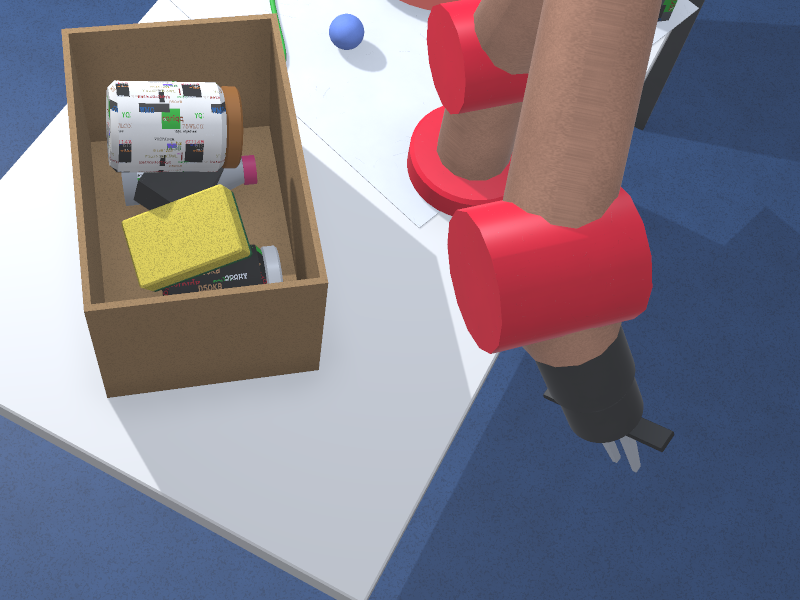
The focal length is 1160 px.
From this vantage point, how far off is the spot at pixel (109, 427)? A rough figure will do. Answer: around 42 inches
Tell me how far it is between the spot at pixel (254, 166) and the jar at (173, 126). A rough figure will do. Answer: around 7 inches
I wonder if the sponge at (186, 238) is further away from the camera than the ball at (346, 31). Answer: no
Distance of the jar at (173, 126) from the lens? A rough figure will do. Answer: around 40 inches
